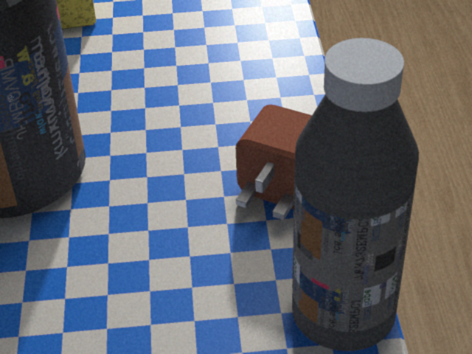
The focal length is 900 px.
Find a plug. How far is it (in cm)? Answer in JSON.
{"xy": [269, 158], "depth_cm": 47.7}
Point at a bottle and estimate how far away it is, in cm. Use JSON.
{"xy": [353, 199], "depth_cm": 35.9}
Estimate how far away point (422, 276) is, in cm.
161.0
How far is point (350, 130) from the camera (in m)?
0.348
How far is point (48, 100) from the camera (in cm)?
46.1
